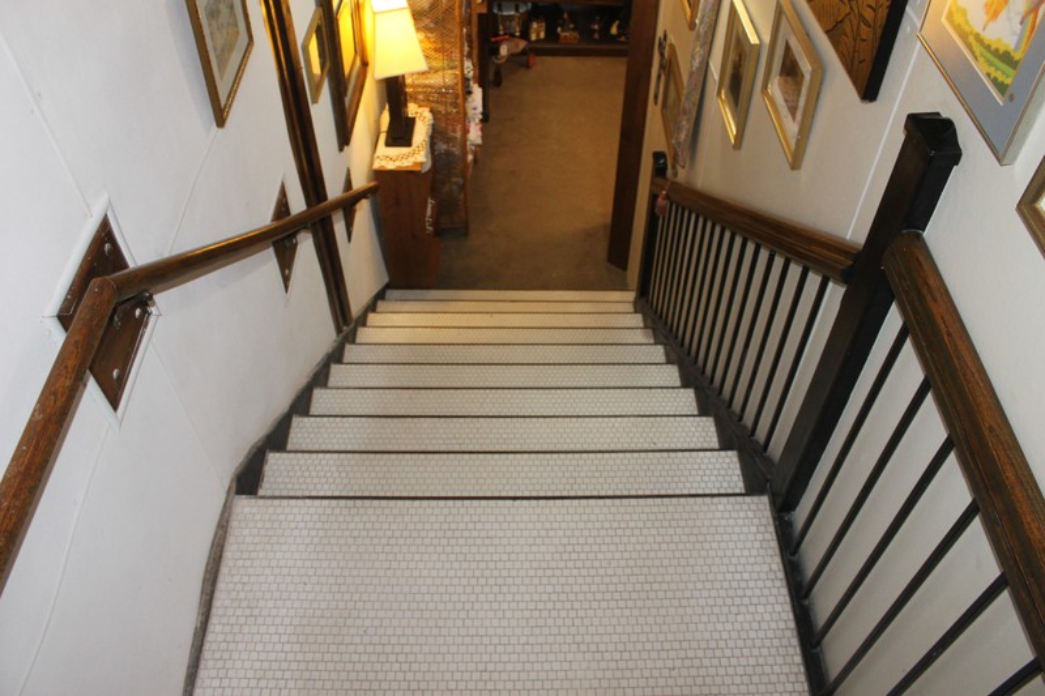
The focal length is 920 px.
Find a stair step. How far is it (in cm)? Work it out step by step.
Position in the image: (499, 596)
Edges: (212, 606), (787, 596)
Span in pixels = sqrt((787 - 212)^2 + (606 - 596)^2) = 575 px
Real span: about 101.8 cm
Distance from the camera = focal length * real span / span in pixels = 920 * 101.8 / 575 = 162.9 cm
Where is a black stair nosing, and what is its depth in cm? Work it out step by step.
Position in the image: (489, 499)
Edges: (242, 495), (763, 495)
Span in pixels = 763 - 242 = 521 px
Real span: about 100.2 cm
Distance from the camera = focal length * real span / span in pixels = 920 * 100.2 / 521 = 176.9 cm
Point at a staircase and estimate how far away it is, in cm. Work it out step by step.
Position in the image: (499, 521)
Edges: (233, 521), (771, 516)
Span in pixels = sqrt((771 - 233)^2 + (521 - 516)^2) = 538 px
Real span: about 100.6 cm
Distance from the camera = focal length * real span / span in pixels = 920 * 100.6 / 538 = 172.0 cm
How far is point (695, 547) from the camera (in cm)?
169.7
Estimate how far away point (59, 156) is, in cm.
119.7
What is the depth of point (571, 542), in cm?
170.1
